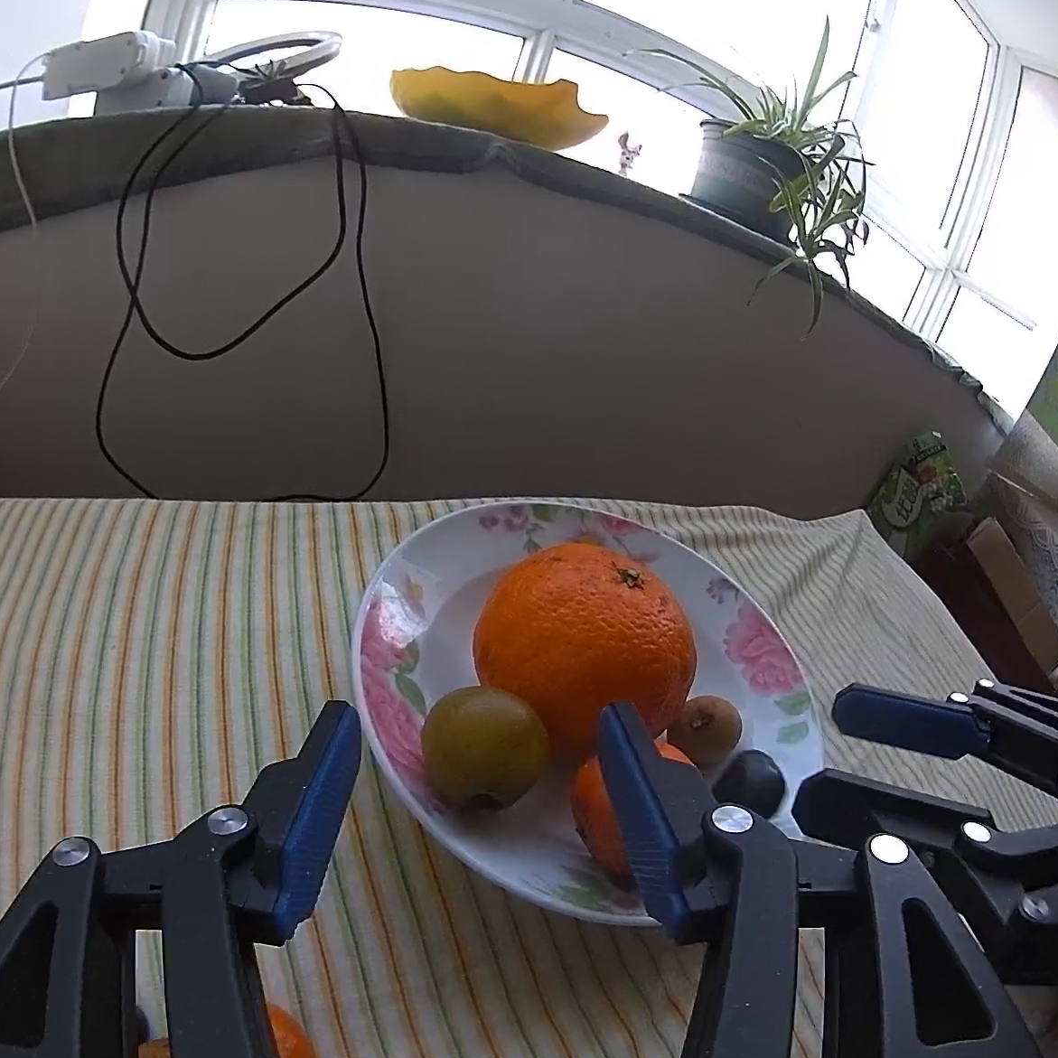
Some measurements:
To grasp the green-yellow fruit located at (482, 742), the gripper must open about thirty-three millimetres.
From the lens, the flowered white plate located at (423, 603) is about one hundred ninety-eight millimetres away.
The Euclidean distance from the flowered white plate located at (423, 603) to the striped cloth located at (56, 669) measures one hundred forty-one millimetres.
